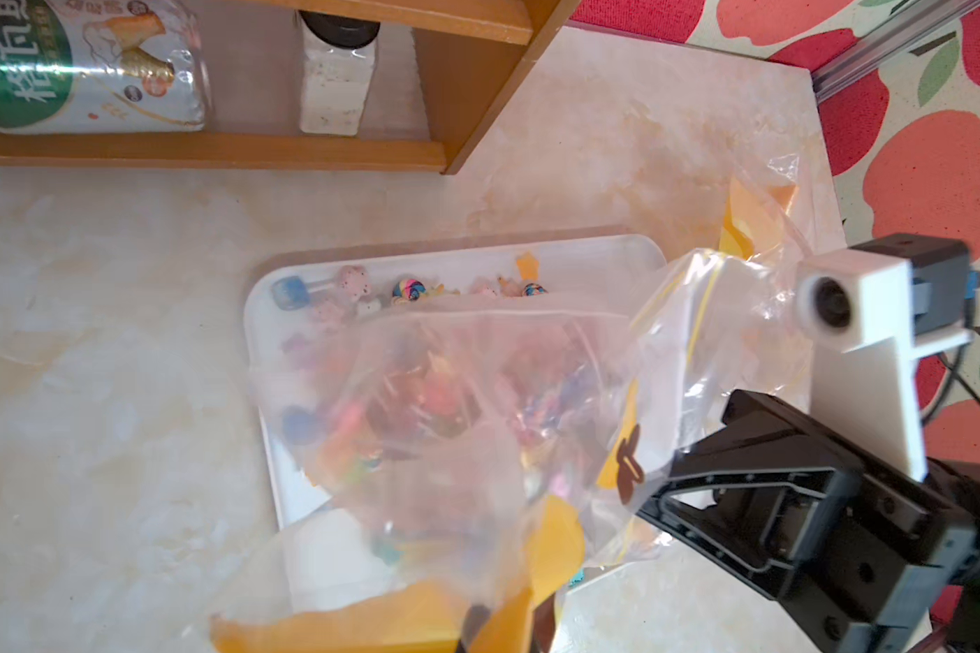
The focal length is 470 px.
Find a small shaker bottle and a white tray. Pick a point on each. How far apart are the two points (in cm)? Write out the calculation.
Small shaker bottle: pixel (338, 39), depth ≈ 24.6 cm
White tray: pixel (603, 263), depth ≈ 44.2 cm
Difference in the image plane ≈ 20.2 cm
Depth difference = 44.2 - 24.6 = 19.6 cm
Total distance = √(difference in the image plane² + depth difference²) = √(20.2² + 19.6²) = 28.1 cm
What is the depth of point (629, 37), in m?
0.50
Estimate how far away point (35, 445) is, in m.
0.27
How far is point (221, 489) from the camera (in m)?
0.30
